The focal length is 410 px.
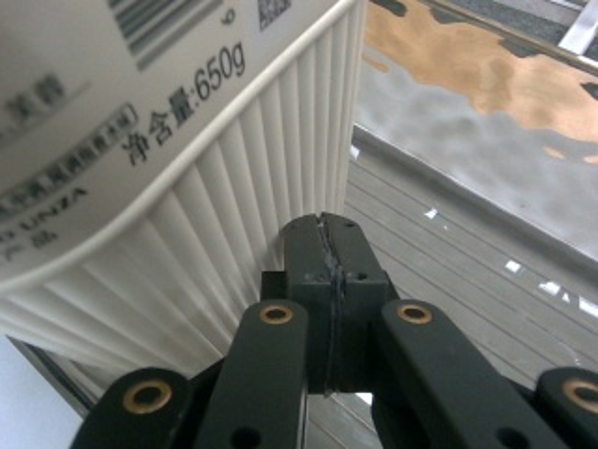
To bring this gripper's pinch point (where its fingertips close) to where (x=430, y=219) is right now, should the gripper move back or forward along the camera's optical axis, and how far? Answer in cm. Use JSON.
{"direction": "forward", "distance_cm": 6.9}

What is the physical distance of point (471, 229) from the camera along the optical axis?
179 millimetres

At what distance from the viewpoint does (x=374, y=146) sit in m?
0.200

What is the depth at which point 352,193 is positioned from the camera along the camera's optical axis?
7.42 inches

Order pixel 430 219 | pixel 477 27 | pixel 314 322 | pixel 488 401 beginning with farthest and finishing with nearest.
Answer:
pixel 430 219 → pixel 477 27 → pixel 314 322 → pixel 488 401

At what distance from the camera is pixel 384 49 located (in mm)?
163

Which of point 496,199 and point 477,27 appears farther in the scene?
point 496,199

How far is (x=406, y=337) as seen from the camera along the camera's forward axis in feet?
0.212

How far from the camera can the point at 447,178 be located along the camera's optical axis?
0.190 m

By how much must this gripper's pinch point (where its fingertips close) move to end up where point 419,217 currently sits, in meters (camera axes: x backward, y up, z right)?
(-0.070, 0.009, 0.049)

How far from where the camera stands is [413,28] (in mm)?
148

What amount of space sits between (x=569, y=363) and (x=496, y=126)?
9.3cm

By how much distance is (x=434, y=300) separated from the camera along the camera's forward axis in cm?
16.5

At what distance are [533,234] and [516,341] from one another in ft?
0.158

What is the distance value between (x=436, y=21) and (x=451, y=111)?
3.7cm

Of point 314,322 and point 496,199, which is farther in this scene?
point 496,199

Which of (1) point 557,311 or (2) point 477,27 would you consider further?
(1) point 557,311

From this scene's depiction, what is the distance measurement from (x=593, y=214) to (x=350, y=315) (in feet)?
0.429

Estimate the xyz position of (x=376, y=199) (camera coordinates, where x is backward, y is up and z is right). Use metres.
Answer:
(-0.187, 0.011, 0.035)

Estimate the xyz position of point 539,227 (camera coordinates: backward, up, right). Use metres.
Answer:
(-0.178, -0.001, 0.103)

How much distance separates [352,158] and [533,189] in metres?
0.078

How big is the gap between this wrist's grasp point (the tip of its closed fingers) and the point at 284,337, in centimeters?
4.9

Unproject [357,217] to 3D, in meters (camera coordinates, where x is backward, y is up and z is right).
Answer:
(-0.182, 0.003, 0.026)

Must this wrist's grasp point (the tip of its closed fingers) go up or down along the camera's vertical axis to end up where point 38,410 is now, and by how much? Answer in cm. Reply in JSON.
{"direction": "down", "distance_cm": 6.2}

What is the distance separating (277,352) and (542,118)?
0.430 ft

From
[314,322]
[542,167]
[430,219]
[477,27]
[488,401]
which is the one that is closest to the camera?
[488,401]

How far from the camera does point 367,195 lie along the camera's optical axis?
0.187 m
